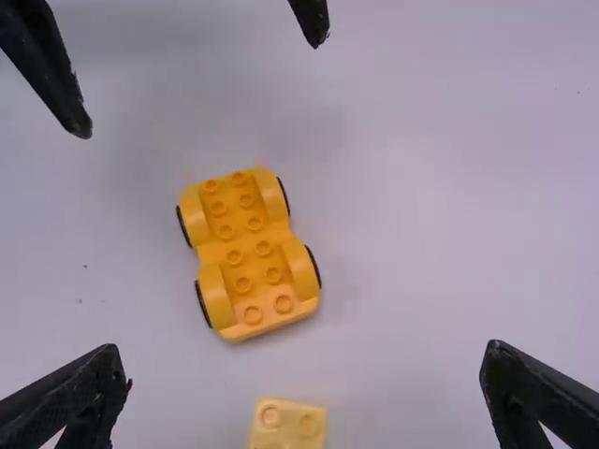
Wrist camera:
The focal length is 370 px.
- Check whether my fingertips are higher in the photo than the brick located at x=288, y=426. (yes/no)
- Yes.
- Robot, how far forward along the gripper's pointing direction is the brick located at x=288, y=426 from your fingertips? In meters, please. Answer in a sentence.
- The approach depth from the fingertips to the brick located at x=288, y=426 is about 0.033 m.
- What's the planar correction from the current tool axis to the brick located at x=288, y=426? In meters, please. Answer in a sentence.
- The alignment correction needed for the brick located at x=288, y=426 in gripper coordinates is 0.006 m to the left and 0.071 m down.
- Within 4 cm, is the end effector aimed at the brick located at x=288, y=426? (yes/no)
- no
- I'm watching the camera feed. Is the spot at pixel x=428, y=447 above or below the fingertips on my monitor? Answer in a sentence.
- The spot at pixel x=428, y=447 appears below the fingertips in the picture.
